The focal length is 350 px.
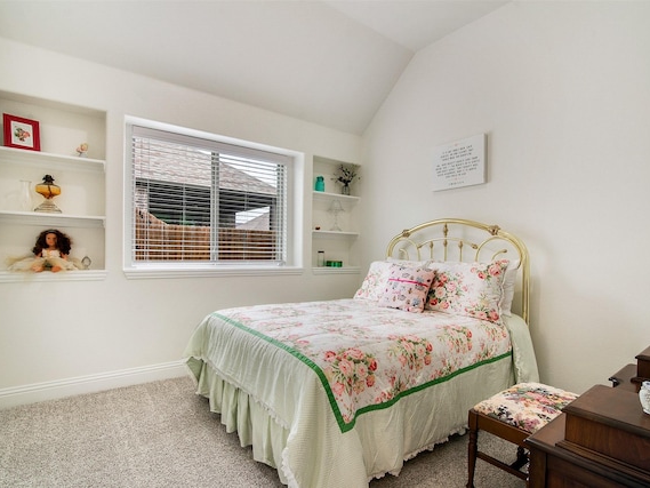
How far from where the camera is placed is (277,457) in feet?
5.10

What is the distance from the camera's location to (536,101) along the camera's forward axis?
260 cm

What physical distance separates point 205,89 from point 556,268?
316 centimetres

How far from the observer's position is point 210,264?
3.35 metres

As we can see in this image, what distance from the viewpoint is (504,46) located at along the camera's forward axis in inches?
110

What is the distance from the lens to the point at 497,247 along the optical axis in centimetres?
282

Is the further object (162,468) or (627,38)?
(627,38)

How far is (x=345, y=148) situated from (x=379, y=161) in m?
0.44

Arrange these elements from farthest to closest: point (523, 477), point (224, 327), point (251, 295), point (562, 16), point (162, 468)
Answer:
point (251, 295) → point (562, 16) → point (224, 327) → point (162, 468) → point (523, 477)

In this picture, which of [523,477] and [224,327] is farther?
[224,327]

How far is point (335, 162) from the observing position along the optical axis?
13.5 feet

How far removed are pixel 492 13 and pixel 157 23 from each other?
2.63 meters

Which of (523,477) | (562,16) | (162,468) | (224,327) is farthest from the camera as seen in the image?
(562,16)

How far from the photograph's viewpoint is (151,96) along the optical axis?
279 centimetres

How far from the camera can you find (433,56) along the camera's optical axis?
3.31 metres

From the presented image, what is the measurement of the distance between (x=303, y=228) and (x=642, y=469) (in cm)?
318

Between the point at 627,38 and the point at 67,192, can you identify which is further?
the point at 67,192

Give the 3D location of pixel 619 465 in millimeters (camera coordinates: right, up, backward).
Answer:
(644, -485, -773)

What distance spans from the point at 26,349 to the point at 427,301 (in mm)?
2835

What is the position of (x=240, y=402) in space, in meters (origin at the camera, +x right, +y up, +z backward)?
(-0.46, -0.86, -1.85)

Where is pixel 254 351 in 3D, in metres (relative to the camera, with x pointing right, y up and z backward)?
(-0.36, -0.54, -1.74)

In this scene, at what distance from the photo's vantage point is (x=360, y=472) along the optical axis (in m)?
1.33

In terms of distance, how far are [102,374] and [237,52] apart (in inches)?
109
